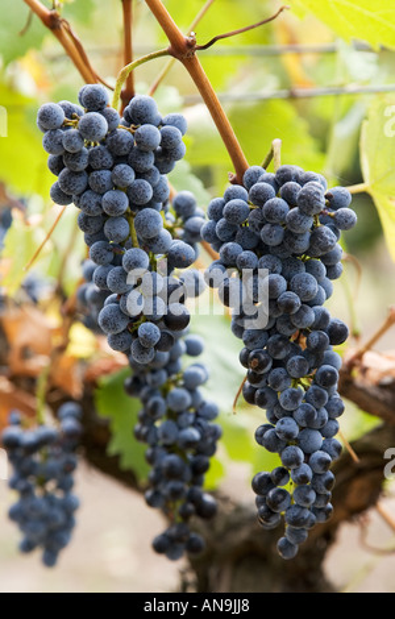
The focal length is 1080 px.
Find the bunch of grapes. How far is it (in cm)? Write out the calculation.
Position in the image: (140, 283)
Opposite edges: (100, 86), (195, 552)
Apparent size = √((195 - 100)² + (552 - 86)²) = 476 px
Real size ≈ 19.5 cm
Depth = focal length × real size / apparent size = 1080 × 19.5 / 476 = 44.2 cm
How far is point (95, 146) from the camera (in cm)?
43.4
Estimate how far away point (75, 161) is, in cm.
42.9
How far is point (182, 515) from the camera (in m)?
0.570
